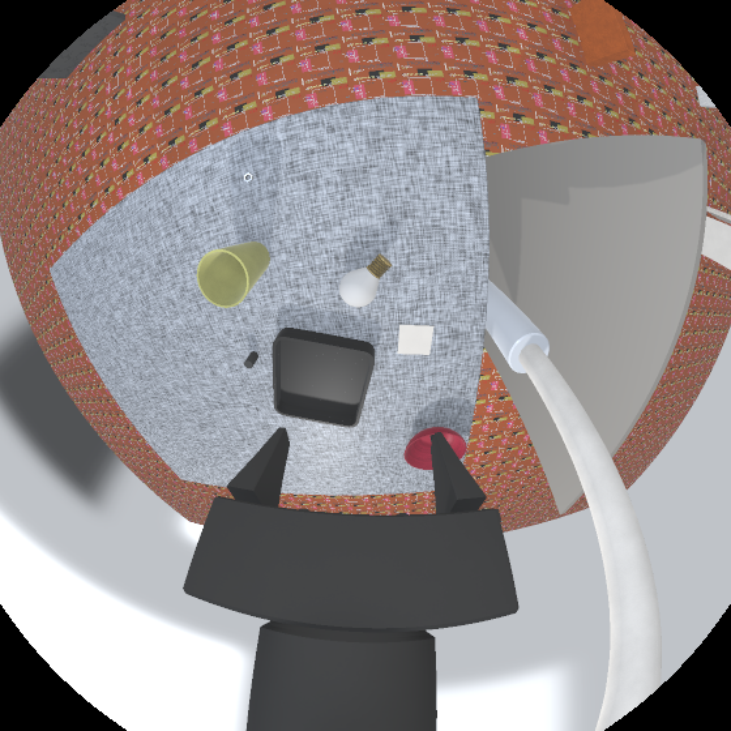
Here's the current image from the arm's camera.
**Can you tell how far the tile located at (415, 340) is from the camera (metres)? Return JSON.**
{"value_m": 0.454}

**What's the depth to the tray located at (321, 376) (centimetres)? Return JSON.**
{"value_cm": 50.9}

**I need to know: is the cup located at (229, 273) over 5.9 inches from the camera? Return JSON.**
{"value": true}

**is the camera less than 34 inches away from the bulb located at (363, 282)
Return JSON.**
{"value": true}

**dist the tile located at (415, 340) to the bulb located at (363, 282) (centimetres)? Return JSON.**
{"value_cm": 15.0}

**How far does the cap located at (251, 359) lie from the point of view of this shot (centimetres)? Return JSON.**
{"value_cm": 46.6}

